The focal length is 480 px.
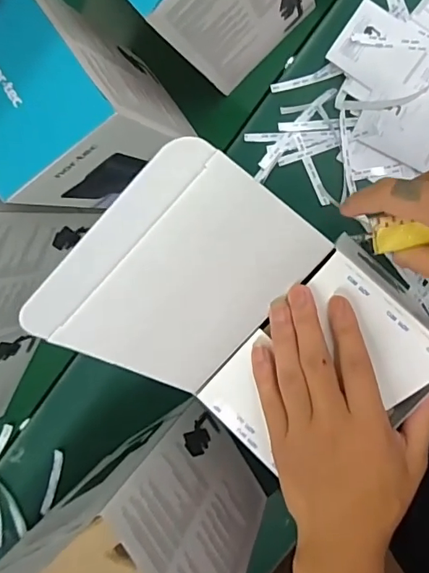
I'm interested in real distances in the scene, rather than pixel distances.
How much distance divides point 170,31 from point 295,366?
10.83 inches

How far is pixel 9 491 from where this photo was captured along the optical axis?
70.7 cm

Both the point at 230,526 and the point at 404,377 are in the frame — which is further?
the point at 230,526

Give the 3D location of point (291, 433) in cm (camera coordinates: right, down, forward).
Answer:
(5.2, 9.1, 31.8)

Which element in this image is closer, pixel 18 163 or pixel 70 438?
pixel 18 163

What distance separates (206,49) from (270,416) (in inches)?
12.81

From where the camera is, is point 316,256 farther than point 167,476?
No

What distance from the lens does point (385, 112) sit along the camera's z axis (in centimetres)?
48.2

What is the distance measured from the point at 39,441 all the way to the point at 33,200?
38.5 cm

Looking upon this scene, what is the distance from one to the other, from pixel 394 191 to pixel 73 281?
183 millimetres

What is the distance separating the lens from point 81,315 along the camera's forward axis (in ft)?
0.972

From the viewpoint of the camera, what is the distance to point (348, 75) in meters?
0.492

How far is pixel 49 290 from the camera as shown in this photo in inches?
10.81

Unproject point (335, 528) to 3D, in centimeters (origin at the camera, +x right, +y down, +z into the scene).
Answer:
(7.6, 14.3, 30.5)

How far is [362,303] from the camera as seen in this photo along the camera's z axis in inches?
12.50

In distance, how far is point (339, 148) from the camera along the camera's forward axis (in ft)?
1.712

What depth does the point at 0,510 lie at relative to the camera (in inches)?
28.21

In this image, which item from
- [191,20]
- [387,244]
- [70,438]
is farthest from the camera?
[70,438]

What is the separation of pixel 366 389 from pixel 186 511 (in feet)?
0.822

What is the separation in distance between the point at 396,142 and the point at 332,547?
38.2 cm

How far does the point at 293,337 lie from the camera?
0.320 m

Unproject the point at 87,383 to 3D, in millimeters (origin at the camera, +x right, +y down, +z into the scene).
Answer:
(-152, 116, 663)

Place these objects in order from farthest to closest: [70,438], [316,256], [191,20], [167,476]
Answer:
[70,438], [167,476], [191,20], [316,256]
